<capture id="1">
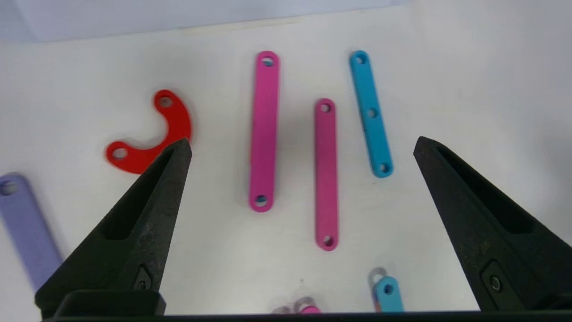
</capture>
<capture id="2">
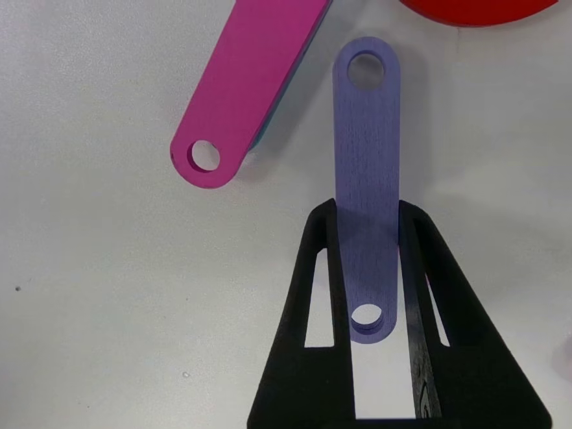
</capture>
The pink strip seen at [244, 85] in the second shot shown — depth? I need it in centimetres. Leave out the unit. 11.3
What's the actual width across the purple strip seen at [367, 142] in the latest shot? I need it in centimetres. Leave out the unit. 1.7
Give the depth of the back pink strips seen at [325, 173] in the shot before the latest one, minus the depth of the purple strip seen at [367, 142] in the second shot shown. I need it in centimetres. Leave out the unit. 13.2
